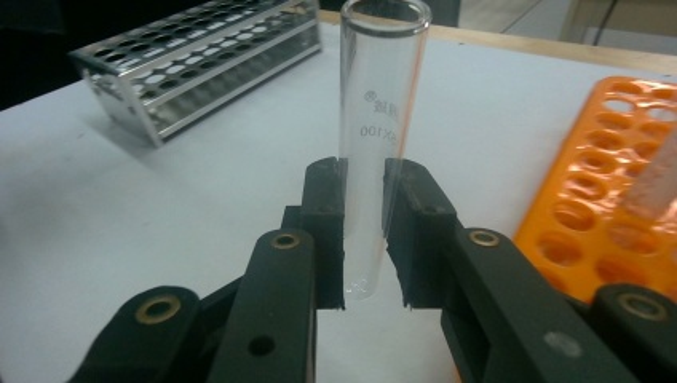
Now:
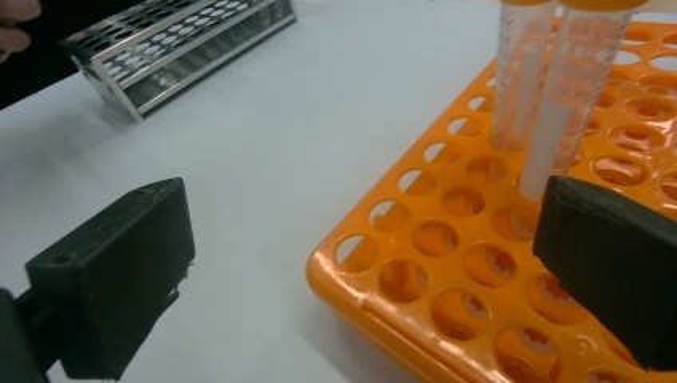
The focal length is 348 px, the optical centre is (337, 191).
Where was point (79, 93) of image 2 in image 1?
[78, 108]
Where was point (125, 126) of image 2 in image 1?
[141, 151]
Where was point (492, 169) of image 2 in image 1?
[635, 238]
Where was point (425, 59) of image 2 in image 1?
[471, 103]
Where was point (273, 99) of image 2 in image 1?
[316, 133]
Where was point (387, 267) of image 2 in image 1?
hidden
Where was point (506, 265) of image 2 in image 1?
out of view
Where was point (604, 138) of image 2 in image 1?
out of view
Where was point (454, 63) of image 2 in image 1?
[502, 109]
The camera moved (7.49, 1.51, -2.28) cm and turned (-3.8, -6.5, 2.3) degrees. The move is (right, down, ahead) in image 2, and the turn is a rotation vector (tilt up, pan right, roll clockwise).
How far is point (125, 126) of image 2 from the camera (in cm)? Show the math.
Match in image 1: (141, 151)
Lens distortion: small
Without the rotation = (141, 151) rotated by (3.8, 6.5, -2.3) degrees = (187, 137)
Shift in x = 187 - 125 = 62 px
Pixels from centre = 187 - 337 = -150 px
Depth = (focal length × move right - pixels from centre × move ahead) / shift = (348 × 7.49 - (-150) × (-2.28)) / 62 = (2606.52 - 342) / 62 = 2264.52 / 62 = 36.5 cm
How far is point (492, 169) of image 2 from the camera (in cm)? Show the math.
Match in image 1: (635, 238)
Lens distortion: small
Without the rotation = (635, 238) rotated by (3.8, 6.5, -2.3) degrees = (710, 205)
Shift in x = 710 - 492 = 218 px
Pixels from centre = 710 - 337 = 373 px
Depth = (focal length × move right - pixels from centre × move ahead) / shift = (348 × 7.49 - 373 × (-2.28)) / 218 = (2606.52 - (-850.44)) / 218 = 3456.96 / 218 = 15.9 cm
